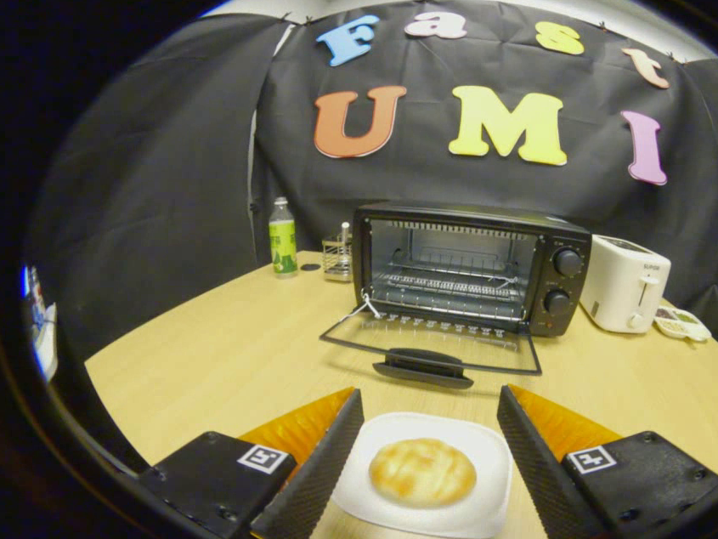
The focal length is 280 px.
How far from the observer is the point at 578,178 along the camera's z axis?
0.563 m

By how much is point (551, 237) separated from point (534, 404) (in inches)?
10.74

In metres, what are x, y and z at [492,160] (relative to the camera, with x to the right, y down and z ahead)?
(0.347, -0.363, 0.658)

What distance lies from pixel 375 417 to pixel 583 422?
0.700 feet

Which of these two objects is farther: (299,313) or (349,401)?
(299,313)

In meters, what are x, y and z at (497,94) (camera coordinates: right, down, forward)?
(0.361, -0.633, 0.610)

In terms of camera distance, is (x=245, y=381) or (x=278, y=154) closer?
(x=245, y=381)

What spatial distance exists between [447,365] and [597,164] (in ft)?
2.591

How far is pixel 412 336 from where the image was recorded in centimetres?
38.1

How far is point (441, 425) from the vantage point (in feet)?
0.699

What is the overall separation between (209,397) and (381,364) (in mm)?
227

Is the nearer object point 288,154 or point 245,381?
point 245,381

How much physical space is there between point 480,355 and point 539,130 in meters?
0.746

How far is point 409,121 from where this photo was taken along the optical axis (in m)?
0.722

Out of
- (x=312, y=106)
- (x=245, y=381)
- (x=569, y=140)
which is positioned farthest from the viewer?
(x=312, y=106)

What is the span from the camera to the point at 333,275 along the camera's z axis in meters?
0.622

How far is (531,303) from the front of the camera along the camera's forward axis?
1.055ft

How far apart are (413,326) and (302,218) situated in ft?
2.142

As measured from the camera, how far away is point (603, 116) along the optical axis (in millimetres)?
474

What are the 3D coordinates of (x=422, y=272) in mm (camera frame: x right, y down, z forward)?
(130, 6, 560)

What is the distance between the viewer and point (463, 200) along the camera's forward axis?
2.325 feet

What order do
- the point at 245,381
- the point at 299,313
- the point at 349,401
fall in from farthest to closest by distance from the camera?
the point at 299,313
the point at 245,381
the point at 349,401

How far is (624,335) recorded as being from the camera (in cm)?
29.6
